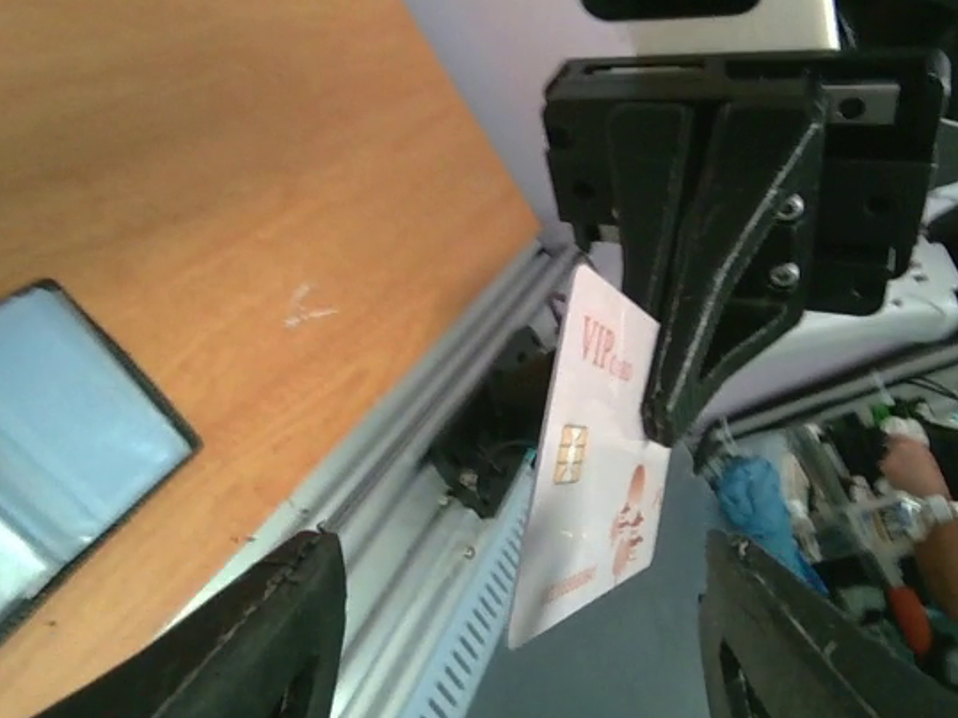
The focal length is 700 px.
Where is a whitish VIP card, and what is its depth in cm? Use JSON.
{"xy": [599, 486], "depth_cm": 12.5}
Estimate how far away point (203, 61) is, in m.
0.440
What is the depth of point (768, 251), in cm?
16.9
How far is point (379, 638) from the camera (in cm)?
37.7
